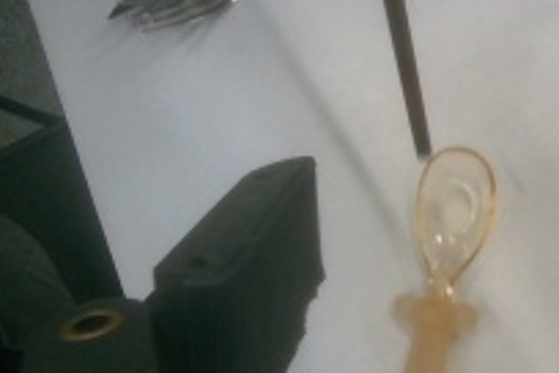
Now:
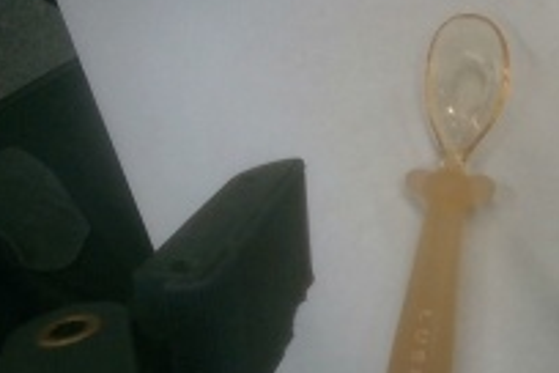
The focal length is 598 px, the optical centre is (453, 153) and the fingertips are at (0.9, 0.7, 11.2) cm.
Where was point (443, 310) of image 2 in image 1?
out of view
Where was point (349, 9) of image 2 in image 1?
[344, 126]
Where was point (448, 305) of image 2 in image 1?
out of view
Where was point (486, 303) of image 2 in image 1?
out of view
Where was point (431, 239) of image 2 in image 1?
[417, 366]
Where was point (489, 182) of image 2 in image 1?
[473, 310]
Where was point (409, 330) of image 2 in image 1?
out of view
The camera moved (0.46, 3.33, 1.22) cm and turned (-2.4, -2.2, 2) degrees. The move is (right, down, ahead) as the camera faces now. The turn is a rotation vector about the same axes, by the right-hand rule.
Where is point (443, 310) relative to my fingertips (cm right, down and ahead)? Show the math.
Match in image 1: out of view, so can't triangulate
Estimated depth ~ 16.6 cm
Right of the camera = (x - centre x) * depth / focal length = (443 - 453) * 16.6 / 598 = -0.3 cm
Down from the camera = (y - centre y) * depth / focal length = (310 - 153) * 16.6 / 598 = 4.4 cm
From the fingertips = (right, down, depth) - fingertips = (-0.3, 4.4, 16.6) - (0.9, 0.7, 11.2) = (-1.2, 3.7, 5.4) cm
If I closed now, would that point be between the fingertips? no
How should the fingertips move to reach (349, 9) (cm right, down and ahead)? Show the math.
Match in image 1: (344, 126)
Lens distortion: small
Corrected for the turn = (344, 126) rotated by (2.4, 2.2, -2) degrees = (366, 105)
Parallax in y = 105 - 9 = 96 px
Pixels from centre = 105 - 153 = -48 px
Depth = (focal length * move down - pixels from centre * move ahead) / parallax = (598 * 3.33 - (-48) * 1.22) / 96 = (1991.34 - (-58.56)) / 96 = 2049.9 / 96 = 21.4 cm
Right of the camera = (x - centre x) * depth / focal length = (349 - 453) * 21.4 / 598 = -3.7 cm
Down from the camera = (y - centre y) * depth / focal length = (9 - 153) * 21.4 / 598 = -5.2 cm
From the fingertips = (right, down, depth) - fingertips = (-3.7, -5.2, 21.4) - (0.9, 0.7, 11.2) = (-4.6, -5.9, 10.2) cm
If I closed now, would that point be between the fingertips? no
